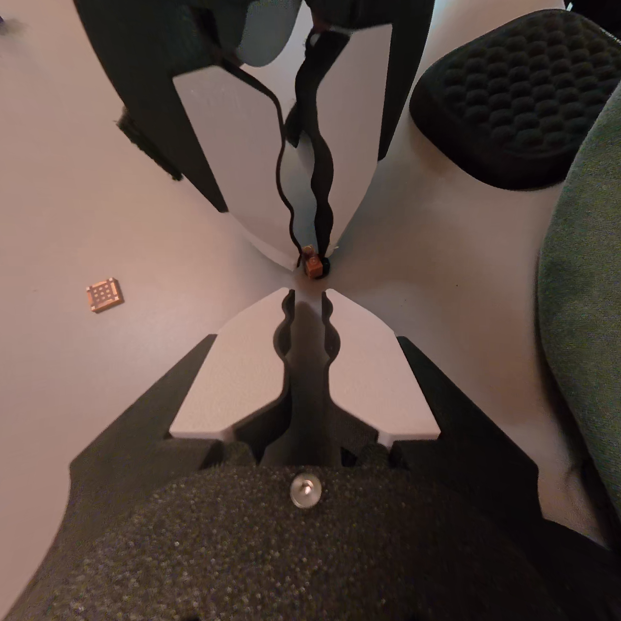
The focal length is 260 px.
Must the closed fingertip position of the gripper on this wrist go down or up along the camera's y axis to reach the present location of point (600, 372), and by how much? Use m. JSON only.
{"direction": "down", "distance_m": 0.035}

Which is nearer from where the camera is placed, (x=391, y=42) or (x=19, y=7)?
(x=391, y=42)

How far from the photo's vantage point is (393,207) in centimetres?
17.6

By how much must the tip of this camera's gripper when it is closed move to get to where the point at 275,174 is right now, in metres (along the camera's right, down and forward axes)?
(-0.012, -0.041, -0.048)

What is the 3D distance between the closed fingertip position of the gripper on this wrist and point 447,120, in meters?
0.162

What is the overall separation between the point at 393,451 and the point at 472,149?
0.205m

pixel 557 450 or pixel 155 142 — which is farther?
pixel 557 450

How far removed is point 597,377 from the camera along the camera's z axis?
0.364 feet

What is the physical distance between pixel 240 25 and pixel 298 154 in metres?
0.130

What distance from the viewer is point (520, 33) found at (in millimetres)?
202

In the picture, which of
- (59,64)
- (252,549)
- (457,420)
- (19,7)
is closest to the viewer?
(252,549)

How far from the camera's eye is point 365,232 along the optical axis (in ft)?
0.558

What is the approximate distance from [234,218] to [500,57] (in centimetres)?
24.8

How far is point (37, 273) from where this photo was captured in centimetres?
15.7

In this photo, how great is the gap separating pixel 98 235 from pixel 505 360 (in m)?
0.256

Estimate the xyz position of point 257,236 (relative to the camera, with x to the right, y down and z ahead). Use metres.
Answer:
(-0.023, -0.032, 0.113)

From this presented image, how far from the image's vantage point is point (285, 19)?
0.296 ft

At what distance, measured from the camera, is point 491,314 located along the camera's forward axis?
0.154 m

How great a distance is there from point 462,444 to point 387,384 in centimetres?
2.2

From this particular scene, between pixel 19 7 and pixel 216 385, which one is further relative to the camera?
pixel 19 7

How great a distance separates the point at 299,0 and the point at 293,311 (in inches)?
4.53

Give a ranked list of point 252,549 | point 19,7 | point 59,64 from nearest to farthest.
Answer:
point 252,549 < point 59,64 < point 19,7

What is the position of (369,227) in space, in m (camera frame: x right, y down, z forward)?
(0.039, -0.054, 0.171)

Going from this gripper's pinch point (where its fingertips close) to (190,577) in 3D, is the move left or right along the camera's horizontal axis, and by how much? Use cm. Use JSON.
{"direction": "left", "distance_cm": 1.7}

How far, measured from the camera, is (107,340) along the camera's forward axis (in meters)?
0.146

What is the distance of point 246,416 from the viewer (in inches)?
2.59

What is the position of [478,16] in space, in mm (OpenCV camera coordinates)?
(156, -273, 242)
